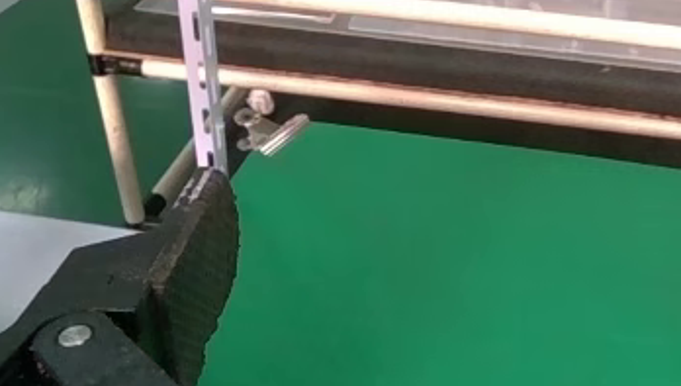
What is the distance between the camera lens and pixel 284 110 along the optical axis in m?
1.104

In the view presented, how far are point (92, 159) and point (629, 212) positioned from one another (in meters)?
1.750

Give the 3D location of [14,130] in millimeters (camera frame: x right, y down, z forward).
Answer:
(-838, -168, 2372)

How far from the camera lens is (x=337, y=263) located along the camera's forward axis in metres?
0.701

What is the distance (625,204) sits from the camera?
74.1cm

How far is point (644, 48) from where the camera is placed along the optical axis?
0.978 m

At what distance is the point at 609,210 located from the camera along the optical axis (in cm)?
73.5

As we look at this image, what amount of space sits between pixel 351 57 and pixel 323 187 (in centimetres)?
31.8

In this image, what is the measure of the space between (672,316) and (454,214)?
204 millimetres

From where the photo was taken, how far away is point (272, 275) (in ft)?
2.273

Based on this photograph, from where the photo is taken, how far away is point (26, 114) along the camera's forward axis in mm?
2439

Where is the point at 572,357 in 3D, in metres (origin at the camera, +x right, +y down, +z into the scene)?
(0.170, 0.120, 0.608)

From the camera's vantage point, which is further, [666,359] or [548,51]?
[548,51]

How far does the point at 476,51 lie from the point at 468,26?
0.038m

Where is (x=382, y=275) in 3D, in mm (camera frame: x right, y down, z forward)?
(36, 65, 688)

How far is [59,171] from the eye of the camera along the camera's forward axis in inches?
87.68

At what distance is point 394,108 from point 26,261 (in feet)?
1.460

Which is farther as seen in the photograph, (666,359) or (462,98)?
(462,98)

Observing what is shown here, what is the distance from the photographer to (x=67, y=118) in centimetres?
240.7

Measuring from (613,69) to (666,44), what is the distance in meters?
0.071
